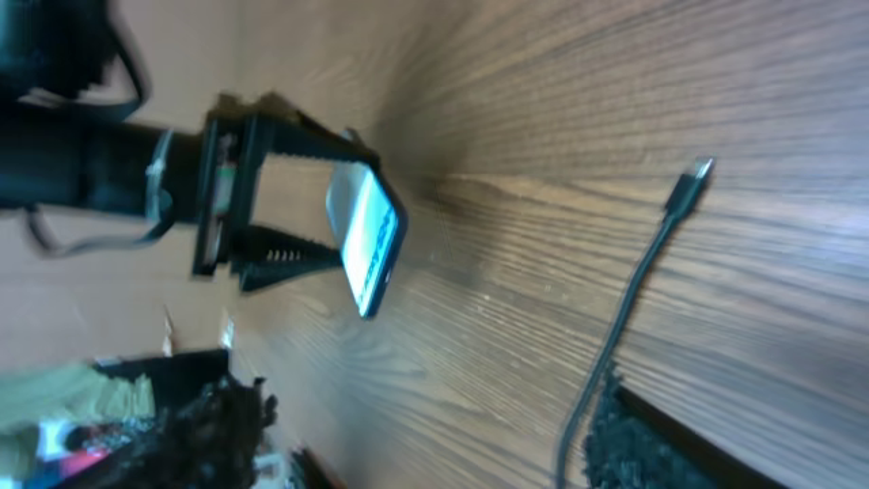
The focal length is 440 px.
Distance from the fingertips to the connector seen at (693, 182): 16.8 cm.
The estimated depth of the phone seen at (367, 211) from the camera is 27.8 cm.
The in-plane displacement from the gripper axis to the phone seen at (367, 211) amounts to 4.1 cm left and 2.6 cm down.
